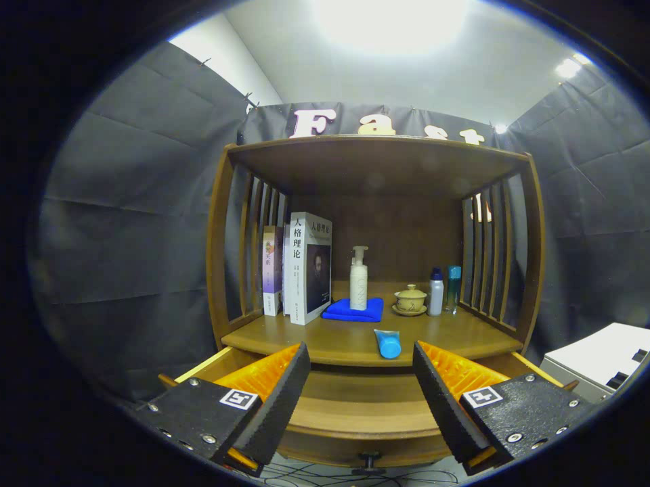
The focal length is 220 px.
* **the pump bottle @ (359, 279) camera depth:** 21 inches
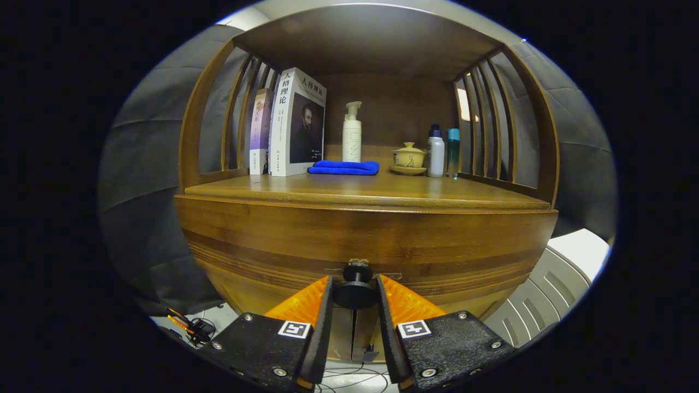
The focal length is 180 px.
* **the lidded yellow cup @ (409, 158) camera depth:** 14 inches
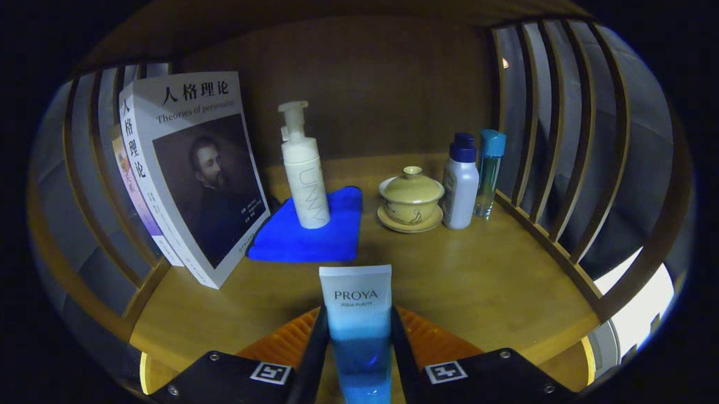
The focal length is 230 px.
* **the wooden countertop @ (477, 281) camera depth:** 8 inches
